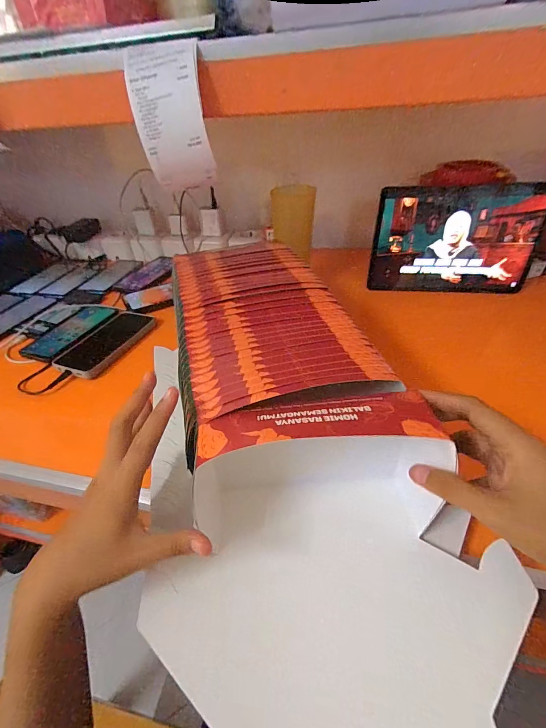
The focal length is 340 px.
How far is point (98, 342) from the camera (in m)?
0.545
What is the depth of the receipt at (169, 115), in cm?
40.2
